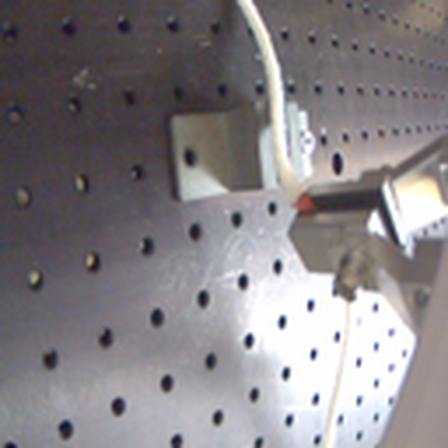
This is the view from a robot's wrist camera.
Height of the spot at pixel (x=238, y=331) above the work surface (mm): 0
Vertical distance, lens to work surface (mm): 145
